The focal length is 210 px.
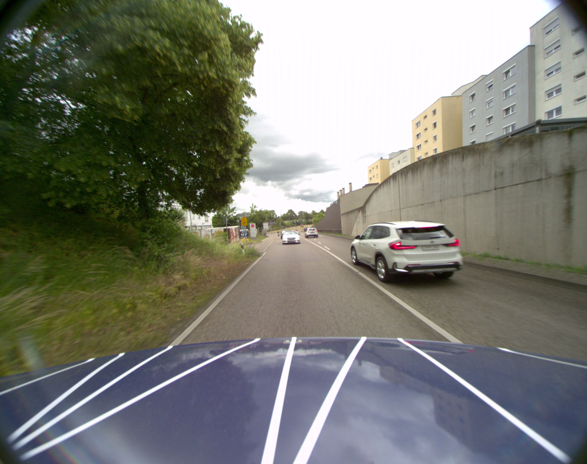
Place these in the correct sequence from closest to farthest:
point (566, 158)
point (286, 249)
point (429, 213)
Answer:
point (566, 158) → point (429, 213) → point (286, 249)

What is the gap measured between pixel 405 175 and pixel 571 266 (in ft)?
27.6

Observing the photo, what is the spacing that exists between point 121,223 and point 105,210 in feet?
3.84

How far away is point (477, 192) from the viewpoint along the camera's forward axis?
24.2ft

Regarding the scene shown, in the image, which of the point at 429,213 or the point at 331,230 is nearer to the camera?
the point at 429,213

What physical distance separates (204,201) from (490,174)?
10.2 m

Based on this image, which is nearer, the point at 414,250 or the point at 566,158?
the point at 414,250

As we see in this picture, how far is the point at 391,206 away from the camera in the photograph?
14329 mm

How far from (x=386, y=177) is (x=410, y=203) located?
369 centimetres

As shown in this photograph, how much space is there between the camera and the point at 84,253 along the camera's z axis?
18.3 ft

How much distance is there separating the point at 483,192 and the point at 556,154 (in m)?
2.10

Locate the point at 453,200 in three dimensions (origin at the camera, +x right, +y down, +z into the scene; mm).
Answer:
(6580, -1411, 8522)

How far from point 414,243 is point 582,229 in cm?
407

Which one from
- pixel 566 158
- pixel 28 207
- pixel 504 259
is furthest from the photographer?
pixel 28 207

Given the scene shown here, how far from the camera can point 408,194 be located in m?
12.0

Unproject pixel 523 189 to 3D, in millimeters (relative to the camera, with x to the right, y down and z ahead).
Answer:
(6501, -1257, 5855)

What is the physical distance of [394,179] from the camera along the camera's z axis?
13582mm

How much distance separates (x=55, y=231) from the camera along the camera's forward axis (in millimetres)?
6288

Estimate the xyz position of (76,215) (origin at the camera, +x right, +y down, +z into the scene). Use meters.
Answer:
(-8.52, -0.75, 8.05)

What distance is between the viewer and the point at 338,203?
121 ft

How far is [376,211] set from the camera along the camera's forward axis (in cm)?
1720

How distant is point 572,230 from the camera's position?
16.0 ft

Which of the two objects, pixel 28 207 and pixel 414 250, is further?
pixel 28 207
